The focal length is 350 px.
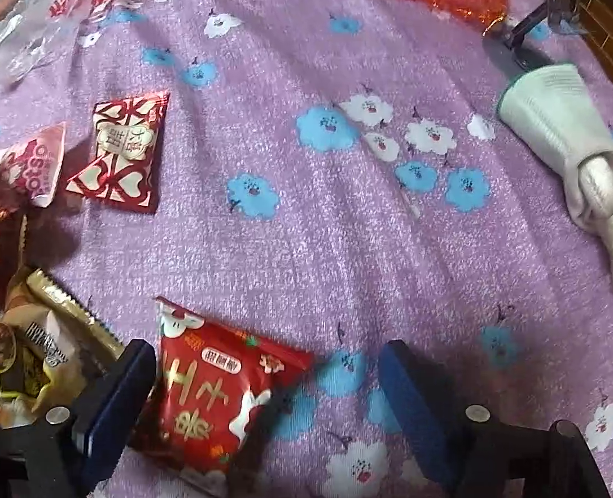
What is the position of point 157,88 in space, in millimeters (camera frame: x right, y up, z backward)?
(-82, 91, -167)

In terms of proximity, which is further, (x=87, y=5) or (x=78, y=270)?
(x=87, y=5)

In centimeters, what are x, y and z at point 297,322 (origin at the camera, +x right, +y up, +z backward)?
(-0.3, -2.7, -12.5)

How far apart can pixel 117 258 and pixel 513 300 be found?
17.2cm

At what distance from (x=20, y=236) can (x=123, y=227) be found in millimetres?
49

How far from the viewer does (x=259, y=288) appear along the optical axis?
0.426 feet

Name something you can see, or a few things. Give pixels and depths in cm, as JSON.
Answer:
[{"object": "purple flower-print cloth", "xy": [312, 210], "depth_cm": 13.7}]

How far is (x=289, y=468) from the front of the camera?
105 mm

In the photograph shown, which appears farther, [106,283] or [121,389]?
[106,283]

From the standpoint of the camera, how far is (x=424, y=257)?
12.5cm

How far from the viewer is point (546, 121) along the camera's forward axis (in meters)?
0.136

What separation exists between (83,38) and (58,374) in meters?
0.249

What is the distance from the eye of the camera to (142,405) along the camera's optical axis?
0.282 feet

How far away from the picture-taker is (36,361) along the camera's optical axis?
87 mm

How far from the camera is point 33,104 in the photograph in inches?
6.67

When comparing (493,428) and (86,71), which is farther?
(86,71)

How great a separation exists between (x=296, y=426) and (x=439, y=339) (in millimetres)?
62

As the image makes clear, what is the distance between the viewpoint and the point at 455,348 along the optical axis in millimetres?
123
